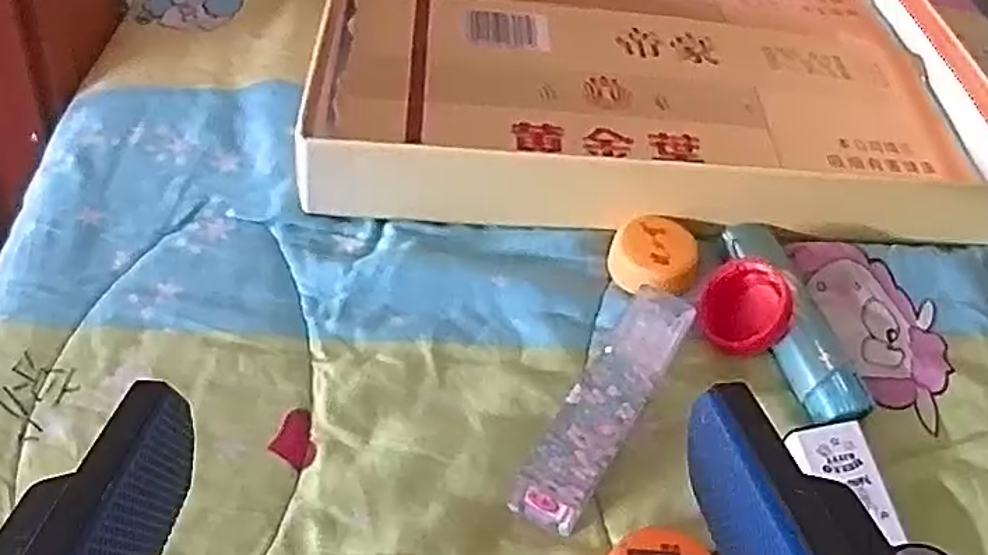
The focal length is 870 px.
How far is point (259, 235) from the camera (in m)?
0.286
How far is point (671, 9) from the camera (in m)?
0.409
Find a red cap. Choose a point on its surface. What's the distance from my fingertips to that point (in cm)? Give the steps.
Where the fingertips would meet: pixel (444, 392), depth ≈ 13.1 cm
Red cap: pixel (745, 304), depth ≈ 26.5 cm
Forward = object depth - fingertip depth = 26.5 - 13.1 = 13.4 cm
Right of the fingertips ≈ 9.7 cm
Down from the fingertips ≈ 0.9 cm
Straight-line distance = √(forward² + right² + down²) = √(13.4² + 9.7² + 0.9²) = 16.6 cm
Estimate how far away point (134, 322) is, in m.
0.252
